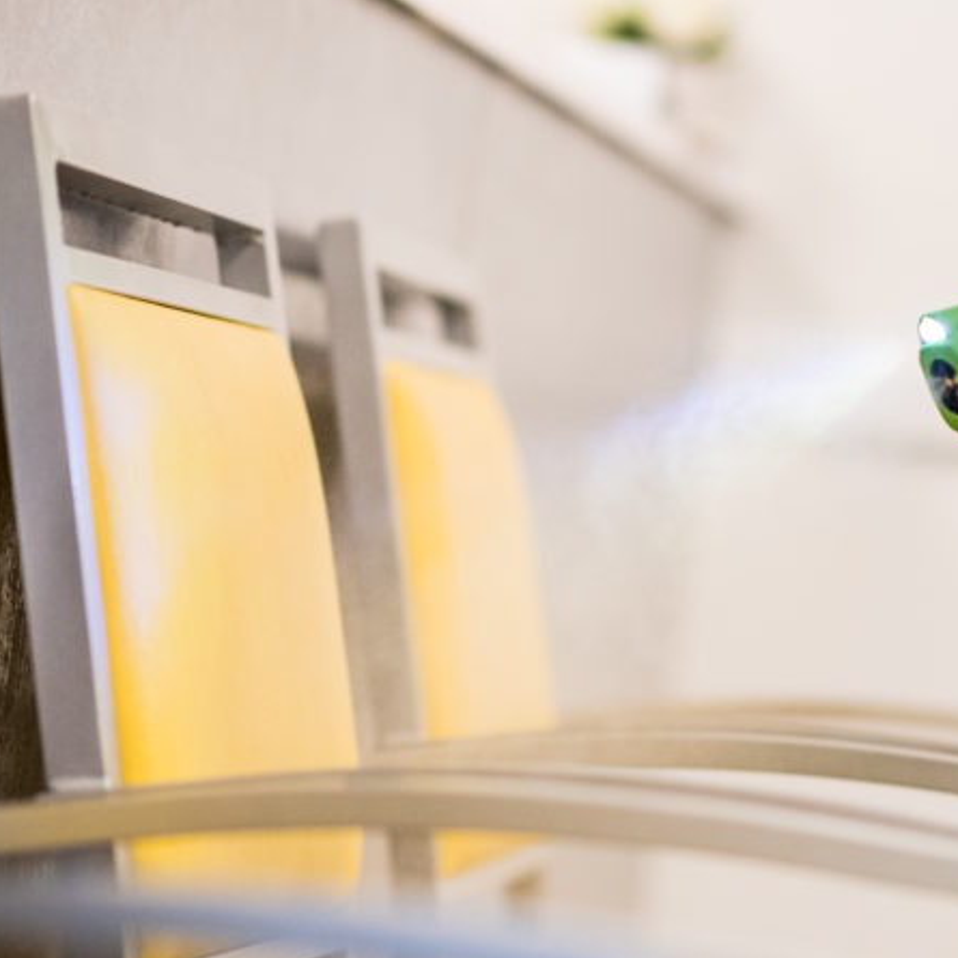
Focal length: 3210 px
point-to-point distance the spot at (22,72)–the chair backrest at (162,483): 0.22 meters
the spot at (395,562) z-depth: 1.99 meters
distance camera to the chair backrest at (162,483): 1.62 meters
depth at the spot at (22,72): 1.63 meters
viewer distance to the spot at (485,625): 2.09 meters
camera range to the spot at (412,444): 2.04 meters
